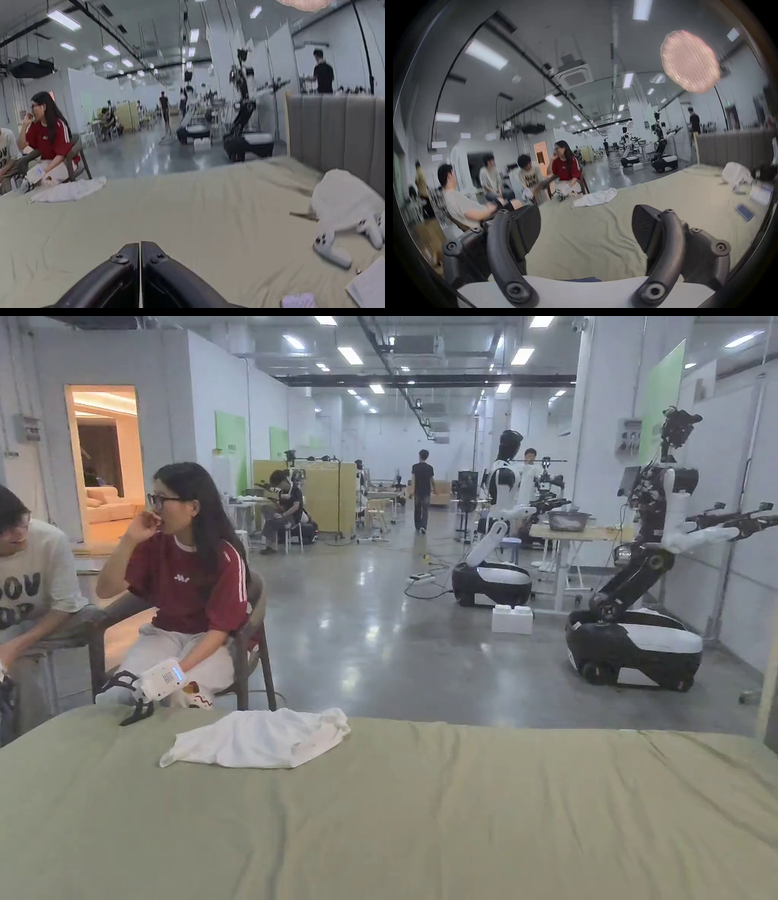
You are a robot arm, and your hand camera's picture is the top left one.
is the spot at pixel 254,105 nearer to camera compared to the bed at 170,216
No.

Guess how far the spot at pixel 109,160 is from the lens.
4.01 m.

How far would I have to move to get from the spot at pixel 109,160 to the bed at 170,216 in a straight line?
3.71 m.

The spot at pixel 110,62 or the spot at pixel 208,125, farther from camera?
The spot at pixel 110,62.

